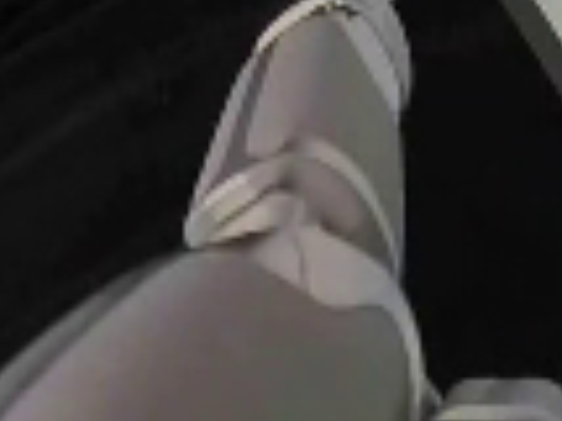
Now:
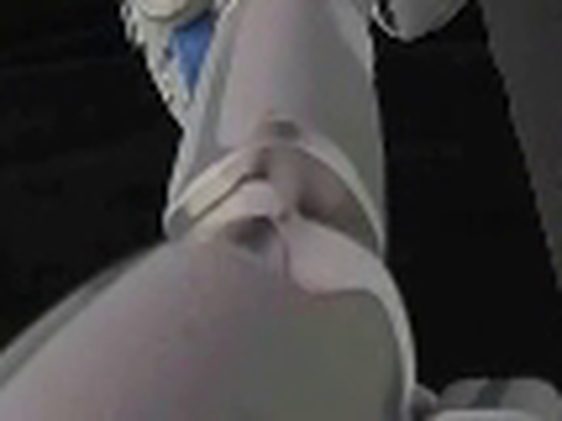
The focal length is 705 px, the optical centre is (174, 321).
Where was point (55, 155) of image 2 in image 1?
[23, 140]
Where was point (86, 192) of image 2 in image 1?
[61, 157]
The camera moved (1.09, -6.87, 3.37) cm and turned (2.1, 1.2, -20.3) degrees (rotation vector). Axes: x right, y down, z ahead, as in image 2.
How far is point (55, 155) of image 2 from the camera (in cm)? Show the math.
Match in image 1: (23, 140)
Lens distortion: too large to triangulate
Estimated depth ≈ 124.3 cm
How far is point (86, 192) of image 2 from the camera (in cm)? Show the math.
Match in image 1: (61, 157)
Lens distortion: too large to triangulate
Estimated depth ≈ 116.7 cm
